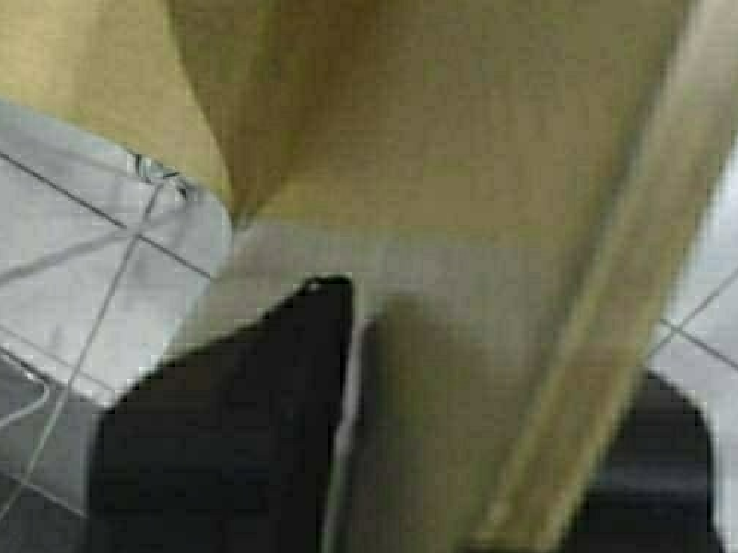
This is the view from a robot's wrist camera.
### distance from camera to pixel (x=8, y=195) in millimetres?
1069

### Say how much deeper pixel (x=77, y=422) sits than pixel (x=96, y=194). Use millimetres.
225

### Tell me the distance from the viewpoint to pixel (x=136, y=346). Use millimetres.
1148

